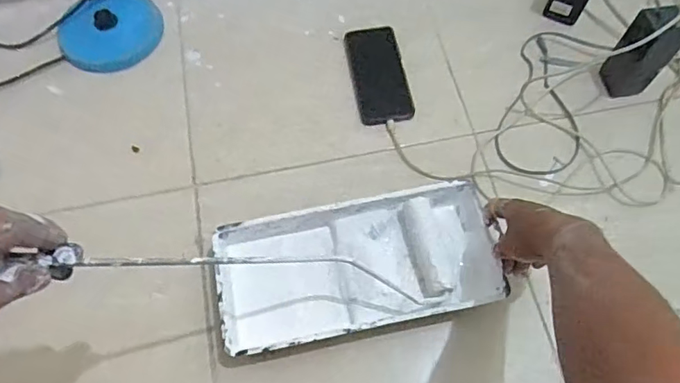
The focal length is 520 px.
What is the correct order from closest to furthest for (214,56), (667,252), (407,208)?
(407,208) < (667,252) < (214,56)

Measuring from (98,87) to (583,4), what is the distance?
74.9 centimetres

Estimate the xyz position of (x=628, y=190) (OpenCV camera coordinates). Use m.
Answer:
(0.399, -0.001, 0.721)

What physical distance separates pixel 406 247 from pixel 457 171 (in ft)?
0.511

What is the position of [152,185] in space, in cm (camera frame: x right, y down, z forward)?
(-25.7, -0.8, 71.2)

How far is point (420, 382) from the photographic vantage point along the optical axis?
23.96 inches

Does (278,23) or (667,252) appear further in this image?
(278,23)

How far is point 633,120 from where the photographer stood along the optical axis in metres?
0.762

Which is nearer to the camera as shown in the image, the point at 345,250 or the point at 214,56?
the point at 345,250

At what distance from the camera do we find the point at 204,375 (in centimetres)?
61.7

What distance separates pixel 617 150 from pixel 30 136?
2.730 ft

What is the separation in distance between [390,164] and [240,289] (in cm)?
26.9

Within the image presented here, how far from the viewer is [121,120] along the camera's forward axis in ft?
2.507

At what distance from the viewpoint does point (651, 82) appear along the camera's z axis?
2.510 ft

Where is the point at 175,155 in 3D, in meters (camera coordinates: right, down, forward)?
(-0.234, -0.052, 0.738)

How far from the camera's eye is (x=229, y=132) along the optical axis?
76.4cm

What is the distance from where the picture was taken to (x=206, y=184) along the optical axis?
72.6cm

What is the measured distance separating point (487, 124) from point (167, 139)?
0.463 meters

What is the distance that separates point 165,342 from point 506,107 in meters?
0.567

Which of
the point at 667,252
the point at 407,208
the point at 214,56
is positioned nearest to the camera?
the point at 407,208

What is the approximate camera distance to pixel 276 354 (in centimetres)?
57.8

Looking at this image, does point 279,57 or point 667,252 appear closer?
point 667,252

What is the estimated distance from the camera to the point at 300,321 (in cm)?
62.4
